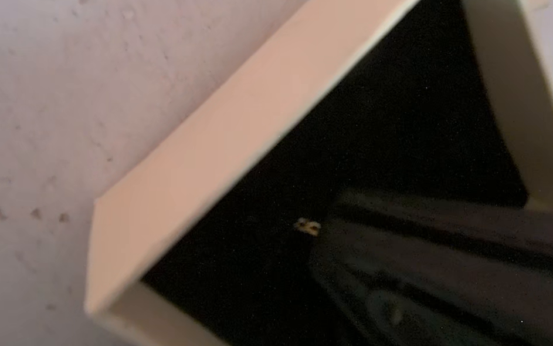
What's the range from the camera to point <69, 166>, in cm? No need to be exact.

8 centimetres

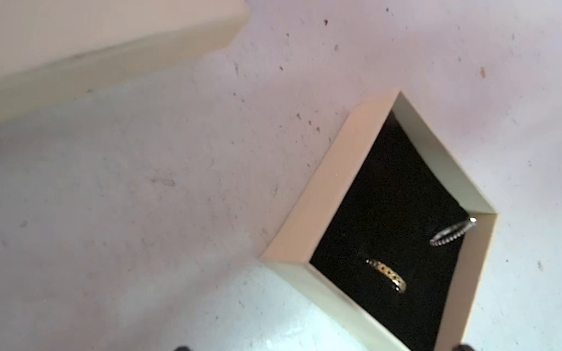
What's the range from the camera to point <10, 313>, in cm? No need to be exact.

11 centimetres

